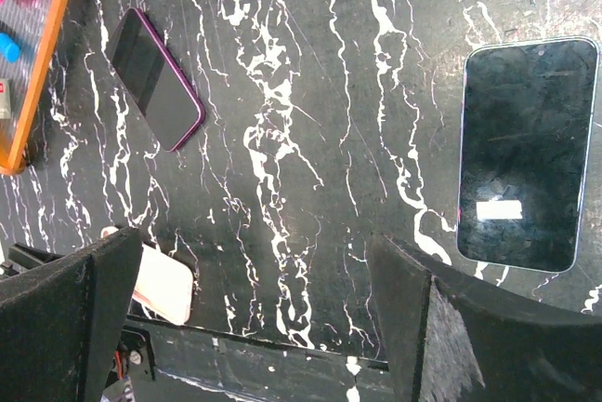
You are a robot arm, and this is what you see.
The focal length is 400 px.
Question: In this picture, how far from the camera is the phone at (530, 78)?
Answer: 25 cm

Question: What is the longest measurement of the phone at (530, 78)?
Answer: 14 cm

